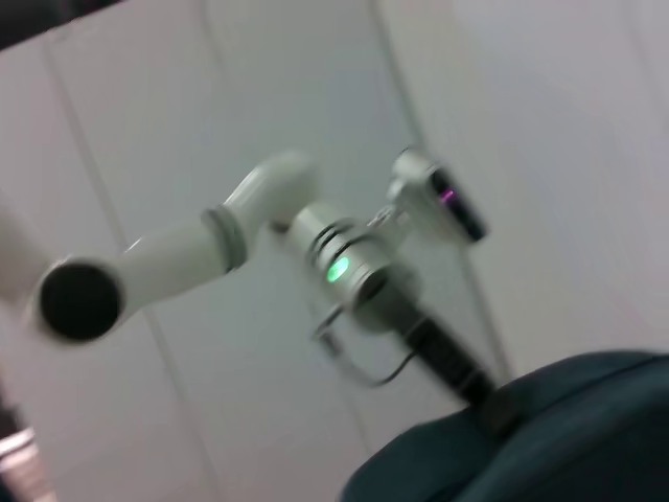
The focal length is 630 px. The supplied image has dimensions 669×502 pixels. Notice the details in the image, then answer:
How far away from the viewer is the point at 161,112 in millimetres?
1157

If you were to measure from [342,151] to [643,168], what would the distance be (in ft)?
2.057

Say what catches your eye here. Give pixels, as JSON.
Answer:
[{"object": "bag", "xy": [554, 440]}]

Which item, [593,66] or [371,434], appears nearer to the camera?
[593,66]

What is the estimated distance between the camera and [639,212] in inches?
27.02

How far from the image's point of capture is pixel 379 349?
1219mm

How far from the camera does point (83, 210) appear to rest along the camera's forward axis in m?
1.158

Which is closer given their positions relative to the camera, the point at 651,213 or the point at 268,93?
the point at 651,213

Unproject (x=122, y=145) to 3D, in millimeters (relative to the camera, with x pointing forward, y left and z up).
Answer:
(1153, 396, 194)

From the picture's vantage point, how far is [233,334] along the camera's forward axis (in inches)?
47.04

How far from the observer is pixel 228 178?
1174 mm

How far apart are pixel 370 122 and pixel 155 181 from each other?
41.3 centimetres

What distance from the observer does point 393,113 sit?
1.195 m

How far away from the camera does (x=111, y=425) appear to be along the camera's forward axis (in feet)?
3.908

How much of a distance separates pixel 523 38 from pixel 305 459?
86.1 centimetres

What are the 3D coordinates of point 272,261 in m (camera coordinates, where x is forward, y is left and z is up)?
(1.192, 0.131, -0.017)

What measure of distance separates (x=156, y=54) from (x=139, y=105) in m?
0.095
